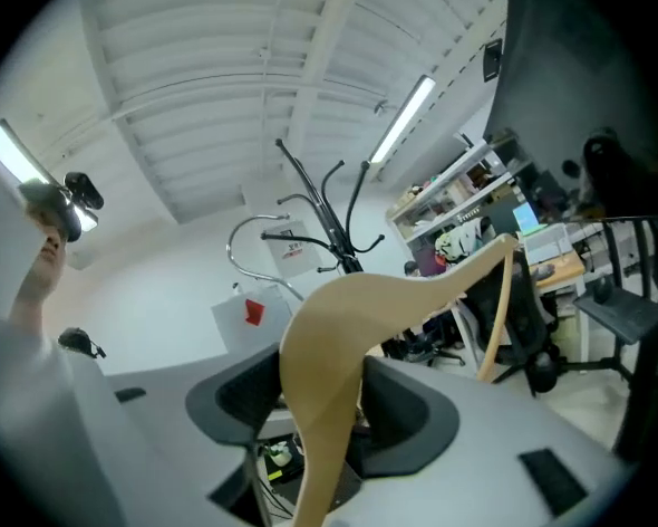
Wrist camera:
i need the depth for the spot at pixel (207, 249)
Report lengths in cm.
Roughly 164 cm.
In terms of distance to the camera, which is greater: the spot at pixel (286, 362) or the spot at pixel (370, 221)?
The farther one is the spot at pixel (370, 221).
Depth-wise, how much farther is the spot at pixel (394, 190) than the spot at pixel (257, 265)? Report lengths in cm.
132 cm.
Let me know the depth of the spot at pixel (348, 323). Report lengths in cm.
Close to 9 cm.
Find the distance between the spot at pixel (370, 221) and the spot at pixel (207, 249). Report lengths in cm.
Best guess: 218 cm.
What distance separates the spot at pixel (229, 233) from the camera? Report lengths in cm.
It's roughly 176 cm from the lens.
